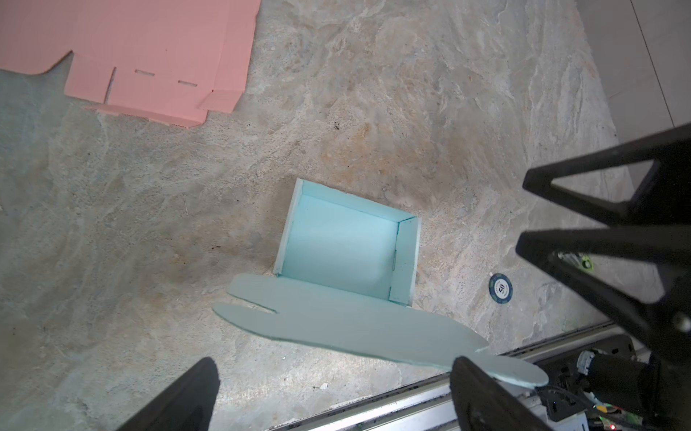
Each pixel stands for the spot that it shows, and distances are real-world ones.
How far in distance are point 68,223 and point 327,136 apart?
0.953 feet

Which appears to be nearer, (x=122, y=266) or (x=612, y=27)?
(x=122, y=266)

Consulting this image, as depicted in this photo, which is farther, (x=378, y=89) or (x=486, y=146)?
(x=486, y=146)

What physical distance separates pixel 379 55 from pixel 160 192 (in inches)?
13.81

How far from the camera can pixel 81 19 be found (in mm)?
269

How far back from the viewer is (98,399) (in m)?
0.203

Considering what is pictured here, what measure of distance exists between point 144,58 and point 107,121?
8.3 centimetres

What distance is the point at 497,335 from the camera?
0.347 m

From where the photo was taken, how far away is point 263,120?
0.310 m

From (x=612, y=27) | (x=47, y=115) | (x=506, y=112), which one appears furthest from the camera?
(x=612, y=27)

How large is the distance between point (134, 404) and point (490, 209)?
49.3cm

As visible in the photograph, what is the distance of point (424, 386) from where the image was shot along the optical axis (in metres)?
0.299

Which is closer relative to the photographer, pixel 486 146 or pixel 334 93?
pixel 334 93

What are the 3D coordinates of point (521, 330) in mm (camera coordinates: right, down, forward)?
(257, 158, 361)

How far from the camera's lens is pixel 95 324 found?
0.706 feet

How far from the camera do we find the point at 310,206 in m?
0.303

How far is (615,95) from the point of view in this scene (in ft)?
1.889

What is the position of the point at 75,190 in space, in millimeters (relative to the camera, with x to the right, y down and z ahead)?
(-274, -25, 234)

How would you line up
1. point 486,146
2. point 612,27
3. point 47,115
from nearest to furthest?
point 47,115 < point 486,146 < point 612,27

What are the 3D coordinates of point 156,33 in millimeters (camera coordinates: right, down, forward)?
(-226, -203, 291)

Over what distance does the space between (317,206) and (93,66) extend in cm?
28.4

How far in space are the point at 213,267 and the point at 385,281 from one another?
20.4 centimetres

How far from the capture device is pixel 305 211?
30.0cm
